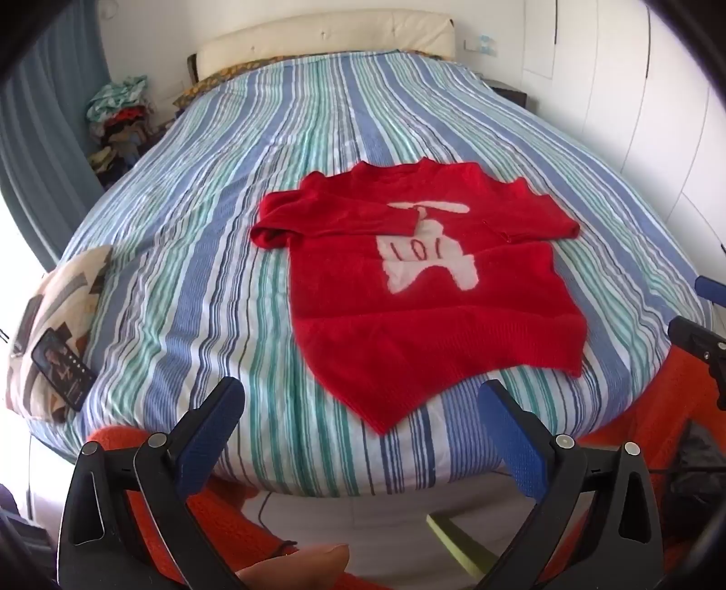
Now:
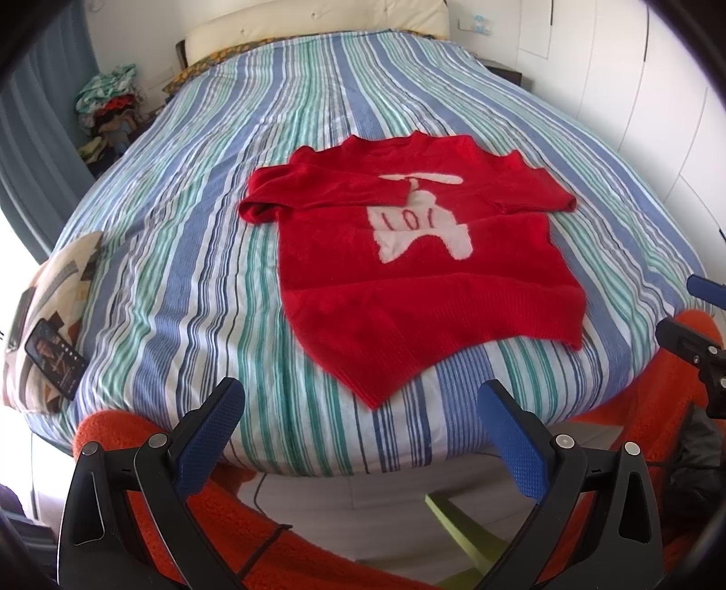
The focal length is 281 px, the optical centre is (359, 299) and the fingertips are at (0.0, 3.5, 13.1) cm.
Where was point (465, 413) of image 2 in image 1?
[468, 438]
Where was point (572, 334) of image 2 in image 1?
[573, 362]
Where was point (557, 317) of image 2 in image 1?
[558, 346]
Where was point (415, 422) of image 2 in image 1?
[421, 447]
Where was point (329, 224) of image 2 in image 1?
[339, 253]
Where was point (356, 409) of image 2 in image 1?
[365, 434]
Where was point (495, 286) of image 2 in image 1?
[500, 318]
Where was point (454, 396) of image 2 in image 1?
[458, 422]
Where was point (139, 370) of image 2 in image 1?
[150, 389]
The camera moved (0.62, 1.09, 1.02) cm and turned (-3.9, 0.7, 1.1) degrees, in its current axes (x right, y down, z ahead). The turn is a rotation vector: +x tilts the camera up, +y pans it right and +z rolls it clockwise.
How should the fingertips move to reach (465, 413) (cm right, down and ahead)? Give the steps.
Match in image 1: (468, 438)
Lens distortion: too large to triangulate
Estimated depth ~ 21.0 cm
Right of the camera ~ 9.0 cm
Down from the camera ~ 9.6 cm
Offset = (right, down, depth) - fingertips = (9.0, 9.6, 21.0) - (0.0, 3.5, 13.1) = (9.0, 6.1, 7.9) cm
Is that point where the fingertips would close? no
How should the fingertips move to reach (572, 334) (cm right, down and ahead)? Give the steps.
Match in image 1: (573, 362)
Lens distortion: too large to triangulate
Estimated depth ~ 22.3 cm
Right of the camera ~ 21.8 cm
Down from the camera ~ 3.6 cm
Offset = (right, down, depth) - fingertips = (21.8, 3.6, 22.3) - (0.0, 3.5, 13.1) = (21.8, 0.1, 9.2) cm
Is that point where the fingertips would close? no
